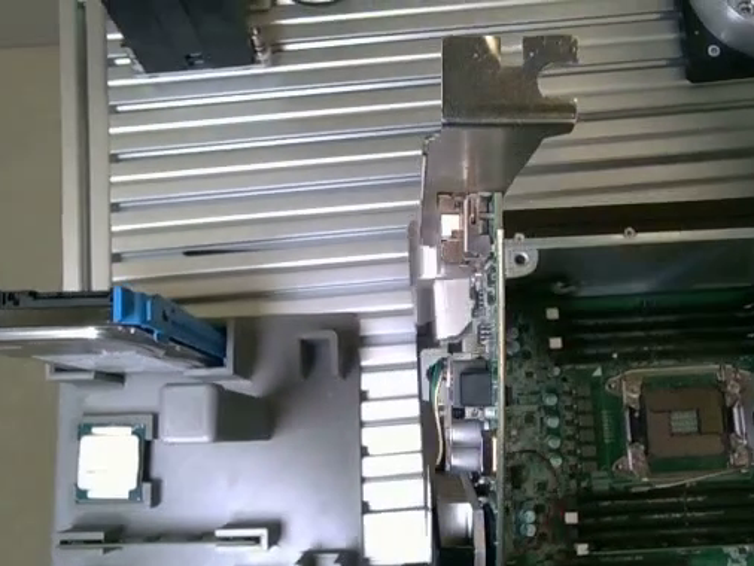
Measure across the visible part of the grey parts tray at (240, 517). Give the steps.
True size ~ 21.4 cm
Opposite edges: (57, 467), (359, 460)
Size in pixels = sqrt((359 - 57)**2 + (467 - 460)**2) = 302 px
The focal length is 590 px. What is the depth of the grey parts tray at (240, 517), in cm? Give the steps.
Depth = focal length * true size / size in pixels = 590 * 21.4 / 302 = 41.8 cm
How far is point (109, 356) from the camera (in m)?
0.333
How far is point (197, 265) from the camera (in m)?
0.442
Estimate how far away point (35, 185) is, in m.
1.389
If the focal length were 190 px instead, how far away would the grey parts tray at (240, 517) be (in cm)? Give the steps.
Depth = focal length * true size / size in pixels = 190 * 21.4 / 302 = 13.5 cm
